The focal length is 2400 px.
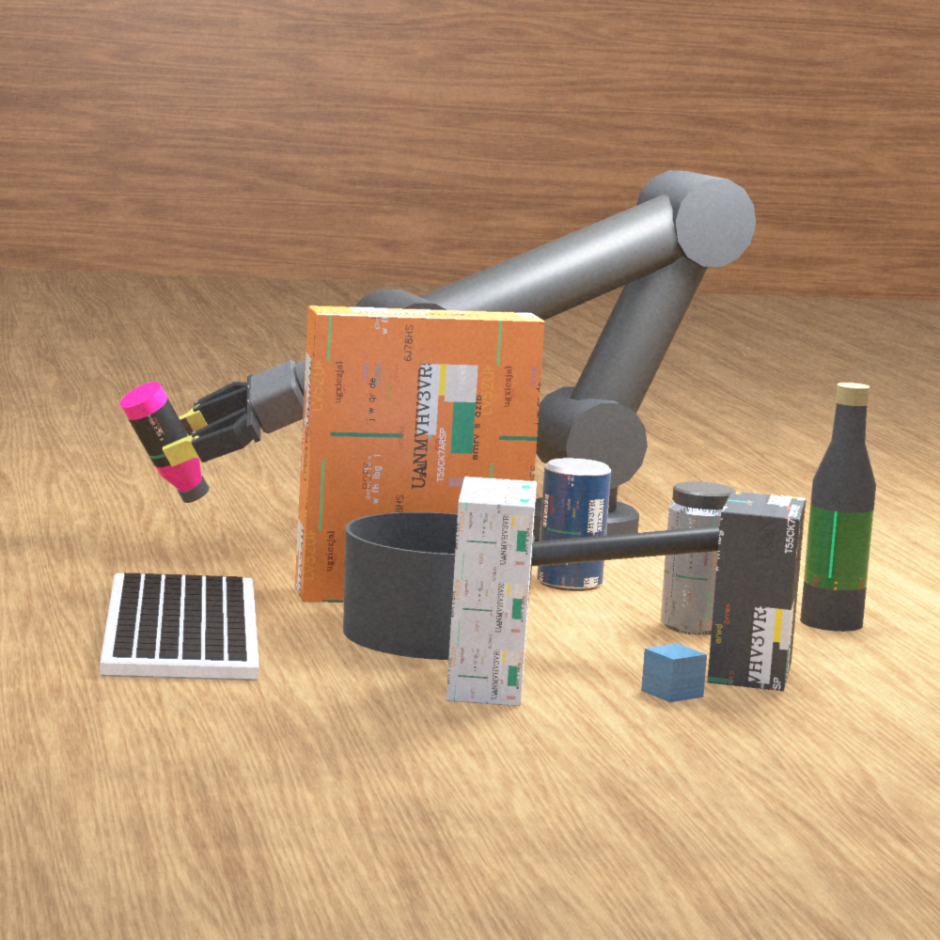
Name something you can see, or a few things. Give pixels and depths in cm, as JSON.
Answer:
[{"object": "cube", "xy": [674, 672], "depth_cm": 199.8}]

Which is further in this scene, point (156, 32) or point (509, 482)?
point (156, 32)

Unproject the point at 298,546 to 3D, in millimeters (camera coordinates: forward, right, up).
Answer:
(2286, -164, -73)

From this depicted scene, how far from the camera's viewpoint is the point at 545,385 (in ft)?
11.91

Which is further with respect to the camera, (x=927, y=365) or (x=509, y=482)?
(x=927, y=365)

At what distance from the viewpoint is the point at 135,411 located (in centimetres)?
236.9

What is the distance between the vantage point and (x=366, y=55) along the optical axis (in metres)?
4.72

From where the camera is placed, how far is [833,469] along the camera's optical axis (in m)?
2.25

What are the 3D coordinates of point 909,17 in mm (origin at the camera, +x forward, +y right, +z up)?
(4954, 908, 935)

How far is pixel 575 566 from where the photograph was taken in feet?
7.72

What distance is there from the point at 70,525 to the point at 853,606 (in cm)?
82.1

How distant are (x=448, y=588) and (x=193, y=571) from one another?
37.0cm

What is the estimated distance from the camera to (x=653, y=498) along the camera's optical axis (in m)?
2.84

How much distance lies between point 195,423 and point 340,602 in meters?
0.29

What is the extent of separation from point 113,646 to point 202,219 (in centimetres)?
278.4

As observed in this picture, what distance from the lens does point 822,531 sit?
2.26 meters

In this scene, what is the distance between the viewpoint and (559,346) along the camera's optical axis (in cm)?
406.2
